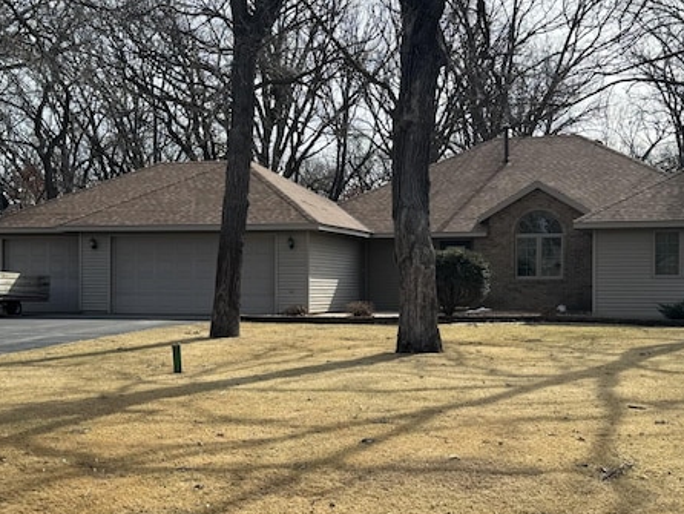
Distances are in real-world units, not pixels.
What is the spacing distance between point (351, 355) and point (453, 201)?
14056mm

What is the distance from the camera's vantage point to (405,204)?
13838 millimetres

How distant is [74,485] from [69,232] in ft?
70.2

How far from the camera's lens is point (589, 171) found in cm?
2747

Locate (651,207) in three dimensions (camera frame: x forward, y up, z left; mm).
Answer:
(22766, 1289, -8090)

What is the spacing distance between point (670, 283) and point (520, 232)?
4410 millimetres

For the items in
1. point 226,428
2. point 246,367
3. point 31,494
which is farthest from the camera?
point 246,367

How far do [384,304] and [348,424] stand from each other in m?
20.0

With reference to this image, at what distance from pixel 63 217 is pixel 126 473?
22.0m

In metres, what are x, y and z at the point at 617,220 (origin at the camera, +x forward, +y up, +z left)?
(22.47, 0.95, -7.10)

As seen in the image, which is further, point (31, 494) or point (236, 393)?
point (236, 393)

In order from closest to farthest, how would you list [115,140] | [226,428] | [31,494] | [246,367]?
1. [31,494]
2. [226,428]
3. [246,367]
4. [115,140]

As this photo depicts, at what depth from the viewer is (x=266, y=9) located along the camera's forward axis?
15.5m

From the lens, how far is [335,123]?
129ft

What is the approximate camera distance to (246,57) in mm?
15755

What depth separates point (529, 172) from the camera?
1091 inches

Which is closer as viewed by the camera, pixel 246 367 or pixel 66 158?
pixel 246 367

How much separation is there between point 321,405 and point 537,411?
6.78 feet

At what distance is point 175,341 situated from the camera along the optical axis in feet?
50.6

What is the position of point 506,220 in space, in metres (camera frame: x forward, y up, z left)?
(24.87, 1.04, -4.68)

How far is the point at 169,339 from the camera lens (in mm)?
15872

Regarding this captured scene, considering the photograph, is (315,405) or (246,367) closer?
(315,405)

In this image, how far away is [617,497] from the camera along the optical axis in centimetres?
510
